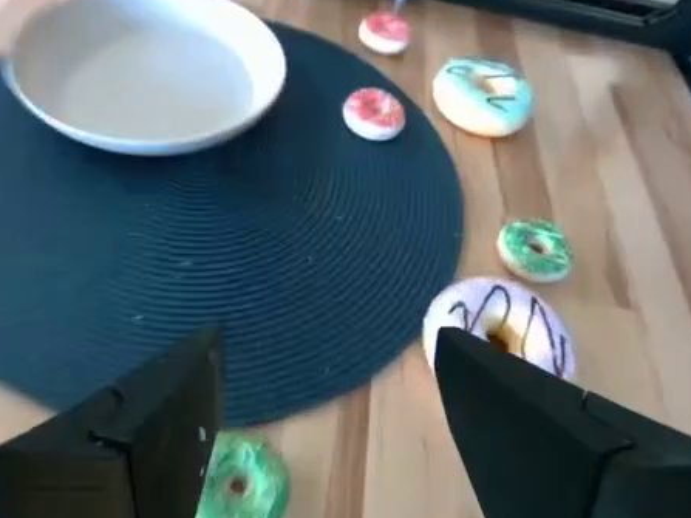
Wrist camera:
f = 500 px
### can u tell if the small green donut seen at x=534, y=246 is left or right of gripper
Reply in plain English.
Easy: right.

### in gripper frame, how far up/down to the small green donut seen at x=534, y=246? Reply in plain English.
It's 4.8 centimetres down.

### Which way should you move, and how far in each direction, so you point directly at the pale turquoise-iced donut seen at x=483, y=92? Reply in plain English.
Correction is 14.4 centimetres right and 4.9 centimetres up.

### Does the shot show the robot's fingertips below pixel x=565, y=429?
No.

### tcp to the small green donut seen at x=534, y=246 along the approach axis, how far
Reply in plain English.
Looks like 22.6 centimetres.

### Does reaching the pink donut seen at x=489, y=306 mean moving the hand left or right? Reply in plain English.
Confirmed: right.

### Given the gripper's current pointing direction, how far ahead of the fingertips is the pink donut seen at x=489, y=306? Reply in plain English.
It's 16.4 centimetres.

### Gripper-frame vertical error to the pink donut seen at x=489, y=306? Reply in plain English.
It's 6.4 centimetres down in the gripper's frame.

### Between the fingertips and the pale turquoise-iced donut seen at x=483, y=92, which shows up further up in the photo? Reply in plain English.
The pale turquoise-iced donut seen at x=483, y=92 is further up in the photo.

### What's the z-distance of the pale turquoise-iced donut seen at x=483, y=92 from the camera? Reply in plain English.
Somewhere near 41.4 centimetres.

